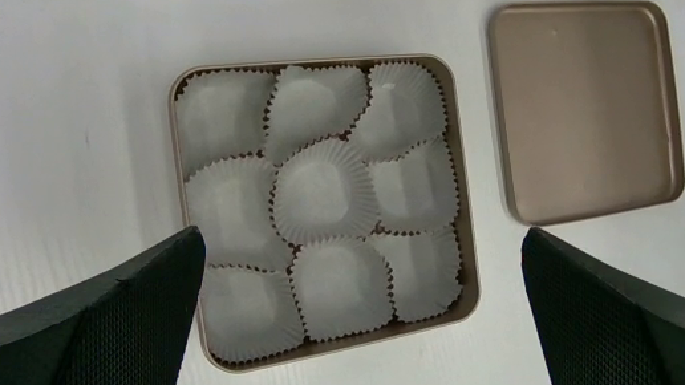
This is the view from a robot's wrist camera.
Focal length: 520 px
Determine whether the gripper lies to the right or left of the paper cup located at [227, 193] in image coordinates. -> right
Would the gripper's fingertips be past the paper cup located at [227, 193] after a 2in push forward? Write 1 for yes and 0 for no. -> 0
